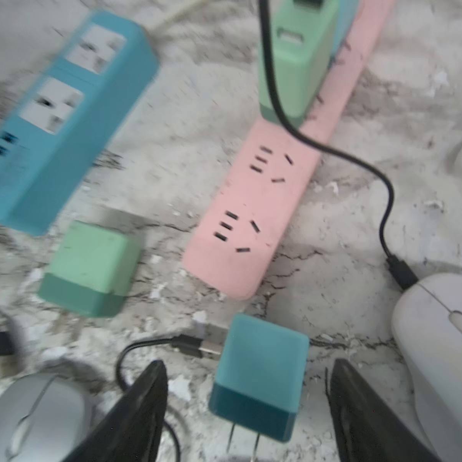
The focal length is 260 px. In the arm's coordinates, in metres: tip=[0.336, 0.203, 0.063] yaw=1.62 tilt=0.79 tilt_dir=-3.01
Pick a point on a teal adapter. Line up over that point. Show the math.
Teal adapter: pixel (257, 372)
Going straight down, the gripper lands at: (247, 364)
Gap right in the image: about 0.005 m
Gap up in the image: about -0.003 m
Image right, in the arm's axes = (cos(yaw), sin(yaw)) = (cos(1.62), sin(1.62)) = (-0.049, 0.999)
Image up, in the arm's axes = (-sin(yaw), cos(yaw)) = (-0.999, -0.049)
Move = gap right * image right + gap up * image up = 0.005 * (-0.049, 0.999) + (-0.003) * (-0.999, -0.049) = (0.003, 0.005) m
Goal = tip + move = (0.336, 0.203) + (0.003, 0.005) = (0.339, 0.208) m
Distance to move = sqrt(0.003^2 + 0.005^2) = 0.006 m
Lined up to begin with (within 0.02 m)? 0.006 < 0.02, so yes
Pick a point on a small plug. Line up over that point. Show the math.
Small plug: pixel (402, 273)
Going straight down, the gripper lands at: (247, 364)
Gap right in the image: about 0.086 m
Gap up in the image: about 0.043 m
Image right, in the arm's axes = (cos(yaw), sin(yaw)) = (cos(1.62), sin(1.62)) = (-0.049, 0.999)
Image up, in the arm's axes = (-sin(yaw), cos(yaw)) = (-0.999, -0.049)
Move = gap right * image right + gap up * image up = 0.086 * (-0.049, 0.999) + 0.043 * (-0.999, -0.049) = (-0.047, 0.084) m
Goal = tip + move = (0.336, 0.203) + (-0.047, 0.084) = (0.289, 0.287) m
Distance to move = sqrt((-0.047)^2 + 0.084^2) = 0.096 m
Lined up to begin with (within 0.02 m)? 0.096 >= 0.02, so no
